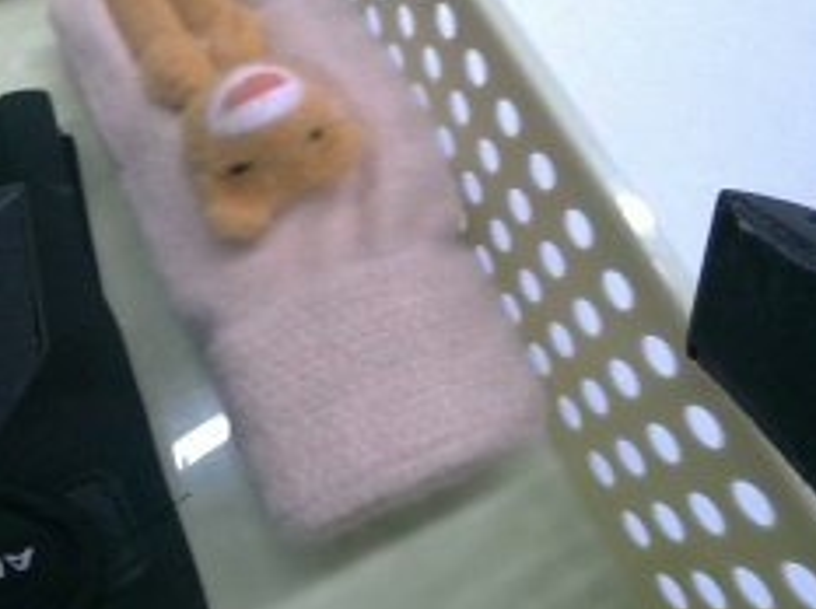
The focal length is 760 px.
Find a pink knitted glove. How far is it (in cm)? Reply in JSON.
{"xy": [383, 393], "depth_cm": 16.9}
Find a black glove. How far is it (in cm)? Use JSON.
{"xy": [57, 582], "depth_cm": 15.7}
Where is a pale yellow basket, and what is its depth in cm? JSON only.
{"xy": [642, 547], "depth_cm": 17.6}
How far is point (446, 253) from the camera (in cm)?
18.5
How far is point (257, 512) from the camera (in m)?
0.195
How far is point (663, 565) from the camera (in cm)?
17.0
